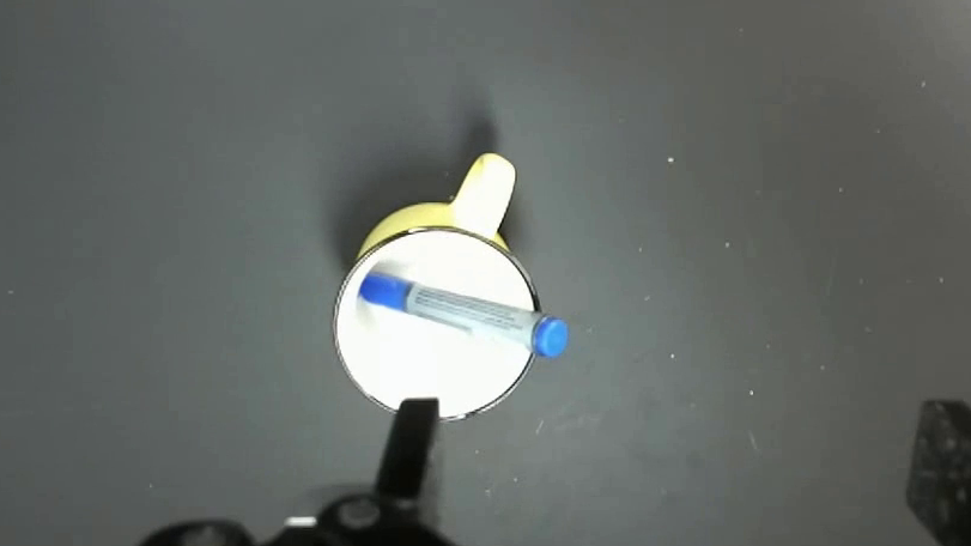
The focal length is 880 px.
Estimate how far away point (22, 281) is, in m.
0.459
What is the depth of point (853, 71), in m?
0.473
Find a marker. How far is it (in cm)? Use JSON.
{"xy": [479, 316], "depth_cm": 40.1}
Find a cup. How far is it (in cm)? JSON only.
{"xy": [436, 244], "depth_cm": 39.1}
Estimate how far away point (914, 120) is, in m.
0.486
